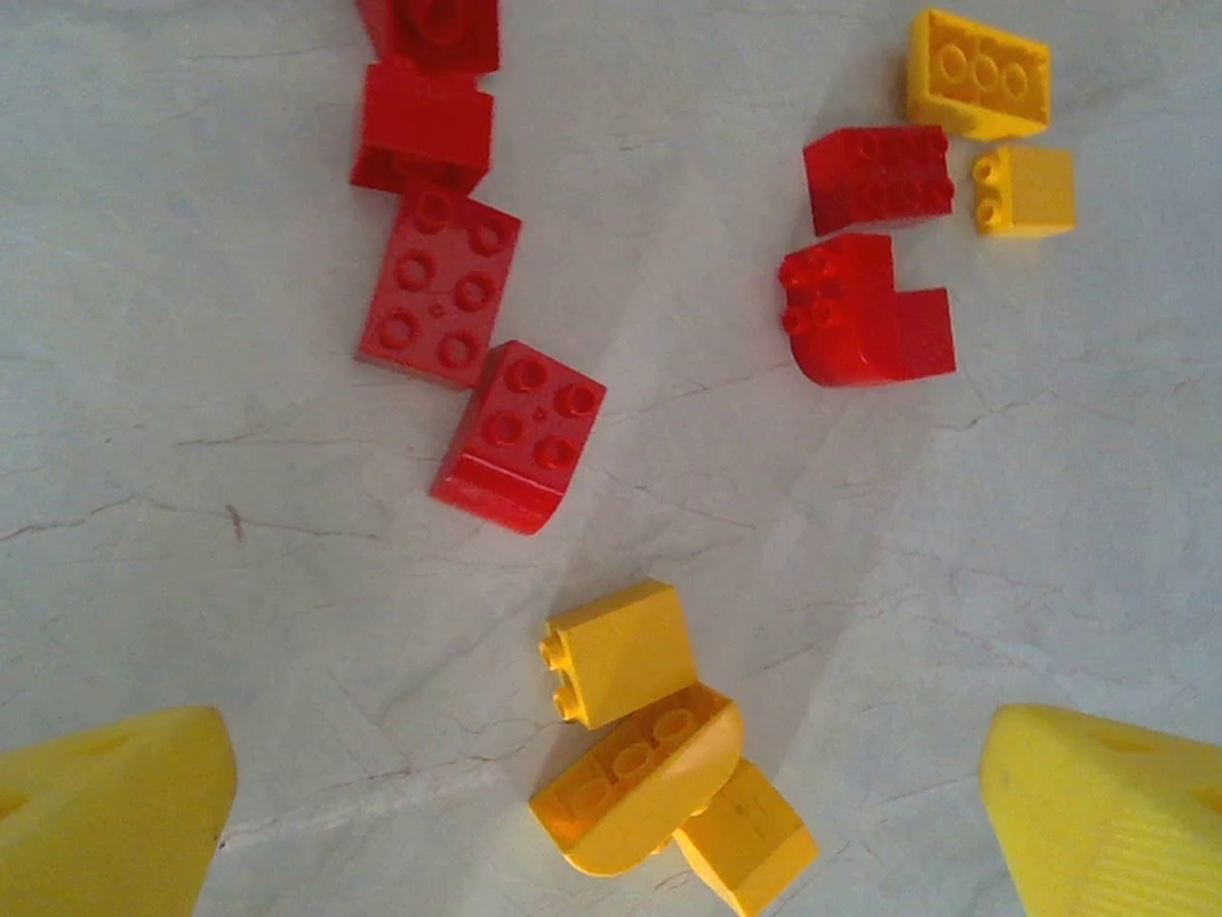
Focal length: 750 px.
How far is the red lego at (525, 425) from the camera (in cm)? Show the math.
Real span: about 4.8 cm
Edges: (486, 517), (554, 360)
Span in pixels = sqrt((554 - 486)^2 + (517 - 360)^2) = 171 px
Depth = focal length * real span / span in pixels = 750 * 4.8 / 171 = 21.1 cm
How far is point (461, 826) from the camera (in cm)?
21.7
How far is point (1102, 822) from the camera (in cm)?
7.2
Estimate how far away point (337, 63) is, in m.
0.201
